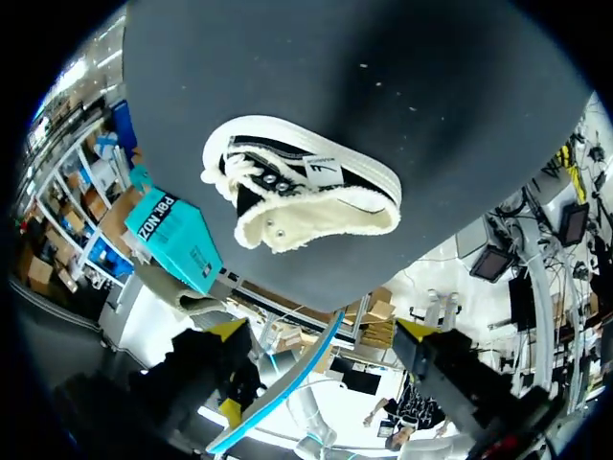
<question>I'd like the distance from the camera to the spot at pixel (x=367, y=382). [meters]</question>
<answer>2.51</answer>
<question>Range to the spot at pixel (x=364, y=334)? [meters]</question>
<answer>2.75</answer>
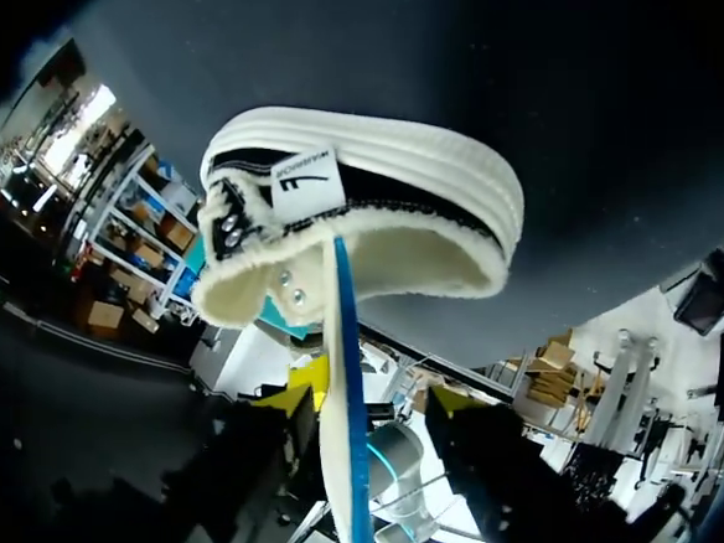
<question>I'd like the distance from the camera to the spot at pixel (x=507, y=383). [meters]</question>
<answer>1.11</answer>
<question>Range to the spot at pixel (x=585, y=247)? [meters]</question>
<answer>0.10</answer>
